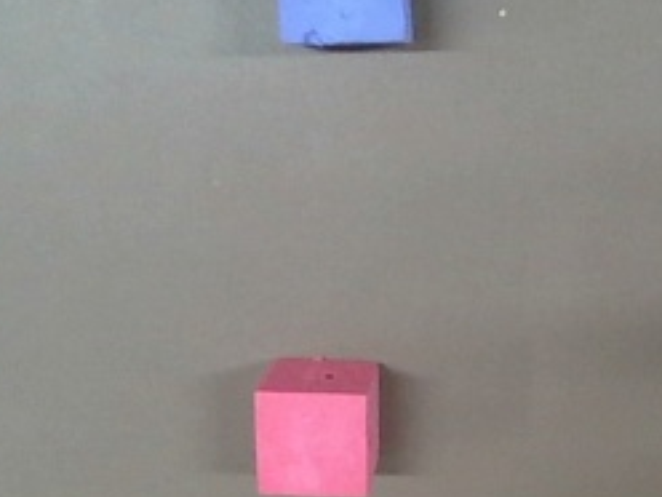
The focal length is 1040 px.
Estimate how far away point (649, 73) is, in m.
0.55
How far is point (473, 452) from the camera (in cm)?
60.5
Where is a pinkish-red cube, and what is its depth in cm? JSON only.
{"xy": [313, 404], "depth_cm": 54.4}
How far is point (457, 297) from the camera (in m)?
0.59
